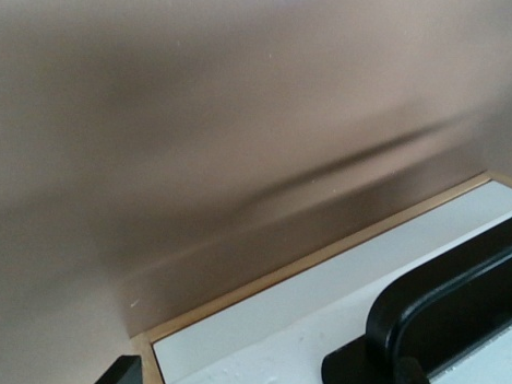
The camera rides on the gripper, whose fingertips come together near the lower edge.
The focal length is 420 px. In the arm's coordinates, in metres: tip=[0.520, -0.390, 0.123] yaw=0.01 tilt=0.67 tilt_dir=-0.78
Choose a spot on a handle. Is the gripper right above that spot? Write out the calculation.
Handle: at (488, 278)
Where the gripper would land: (174, 214)
Offset right in the image ≈ 0.094 m
Offset up in the image ≈ 0.018 m, after correcting for the viewing angle (in raw pixels, the point is below the landing spot)
Image right, in the arm's axes = (cos(yaw), sin(yaw)) = (cos(0.01), sin(0.01)) = (1.000, 0.010)
Image up, in the arm's axes = (-sin(yaw), cos(yaw)) = (-0.010, 1.000)
Move = offset right × image right + offset up × image up = 0.094 × (1.000, 0.010) + 0.018 × (-0.010, 1.000) = (0.094, 0.019) m
Target = tip + move = (0.520, -0.390) + (0.094, 0.019) = (0.614, -0.371) m
Length of the move = √(0.094² + 0.019²) = 0.096 m
Lined up (within 0.02 m)? 0.096 ≥ 0.02, so no
